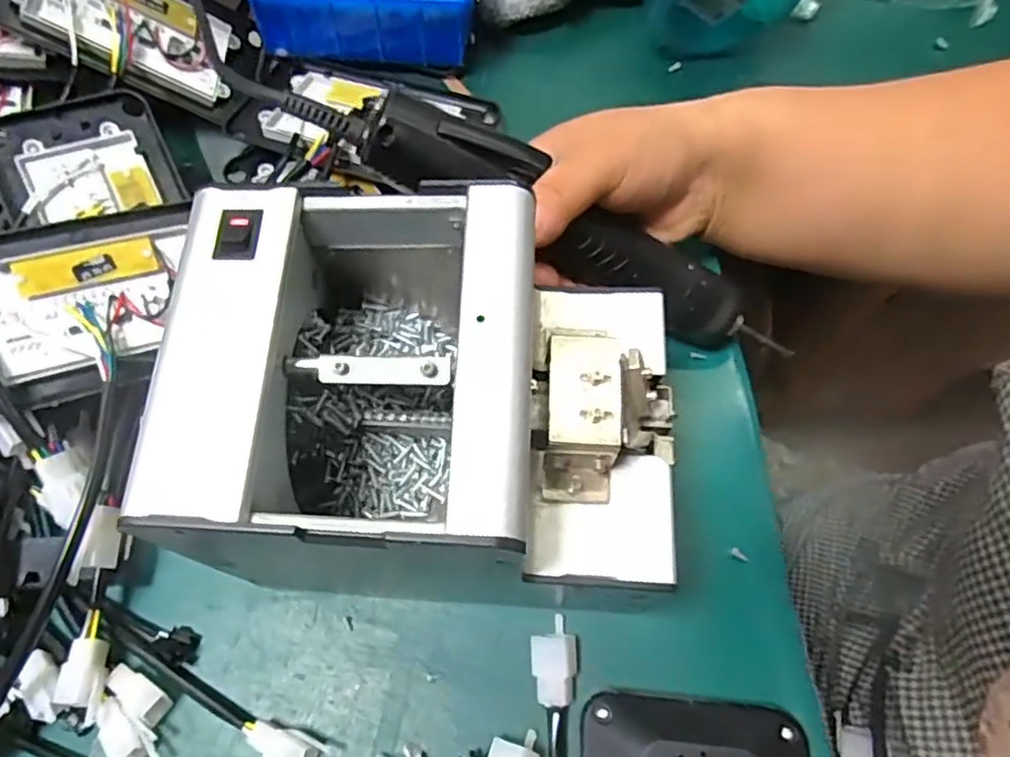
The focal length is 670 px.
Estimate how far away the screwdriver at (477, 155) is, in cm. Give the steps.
Opposite edges: (314, 100), (771, 351)
Actual size across the view ≈ 24.3 cm
Size in the image = √((771 - 314)² + (351 - 100)²) = 521 px
Depth = focal length × actual size / size in the image = 670 × 24.3 / 521 = 31.2 cm
